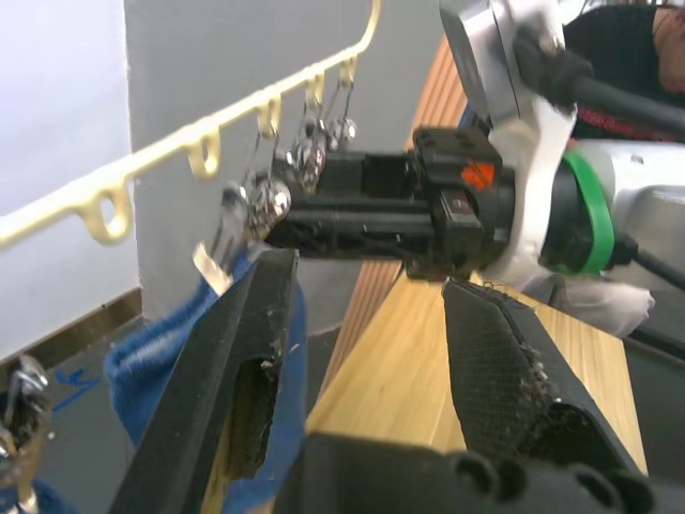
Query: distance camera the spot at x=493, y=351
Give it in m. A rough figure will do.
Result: 0.08
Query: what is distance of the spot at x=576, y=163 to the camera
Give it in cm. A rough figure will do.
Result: 15
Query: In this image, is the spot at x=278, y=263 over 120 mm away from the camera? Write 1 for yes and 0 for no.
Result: 0
